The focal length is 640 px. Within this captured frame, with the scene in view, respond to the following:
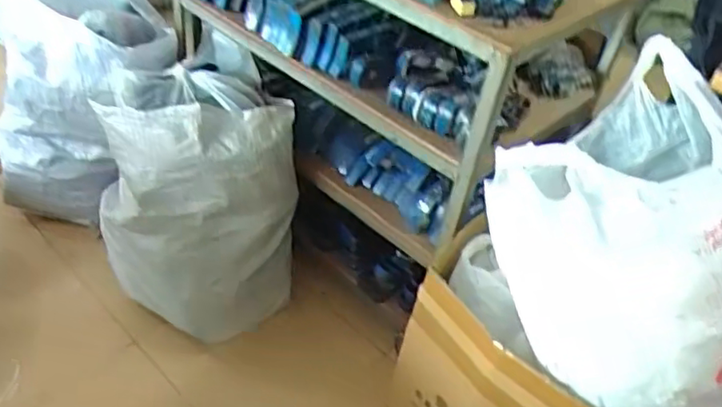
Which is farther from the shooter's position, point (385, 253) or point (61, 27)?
point (385, 253)

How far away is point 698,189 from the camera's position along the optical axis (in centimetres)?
107.9

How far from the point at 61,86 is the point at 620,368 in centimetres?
138.5

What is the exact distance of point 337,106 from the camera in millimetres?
1550

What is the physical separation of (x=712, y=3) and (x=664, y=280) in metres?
1.124

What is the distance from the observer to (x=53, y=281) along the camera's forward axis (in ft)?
5.672

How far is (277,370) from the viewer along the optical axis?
169.1cm

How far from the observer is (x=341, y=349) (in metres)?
1.775

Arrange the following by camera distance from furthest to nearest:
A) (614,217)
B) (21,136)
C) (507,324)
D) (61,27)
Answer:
(21,136) → (61,27) → (507,324) → (614,217)

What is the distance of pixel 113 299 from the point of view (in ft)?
5.665

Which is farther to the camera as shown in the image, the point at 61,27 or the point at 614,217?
the point at 61,27

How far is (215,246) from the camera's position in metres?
1.547

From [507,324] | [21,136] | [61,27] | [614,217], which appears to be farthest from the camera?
[21,136]

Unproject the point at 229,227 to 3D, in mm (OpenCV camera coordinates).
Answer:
(-319, 58, 1538)

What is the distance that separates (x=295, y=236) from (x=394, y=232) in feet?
1.253

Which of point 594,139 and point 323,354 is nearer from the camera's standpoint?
point 594,139

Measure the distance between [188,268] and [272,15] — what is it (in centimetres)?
64.0

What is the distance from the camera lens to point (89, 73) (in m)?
1.507

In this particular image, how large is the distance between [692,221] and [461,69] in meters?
0.646

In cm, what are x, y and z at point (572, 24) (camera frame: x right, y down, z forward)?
(42.8, -36.3, 129.5)

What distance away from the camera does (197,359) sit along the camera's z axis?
1685mm

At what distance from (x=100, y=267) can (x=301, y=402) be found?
2.225 ft

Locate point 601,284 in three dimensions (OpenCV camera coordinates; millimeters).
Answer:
(435, 146, 1152)
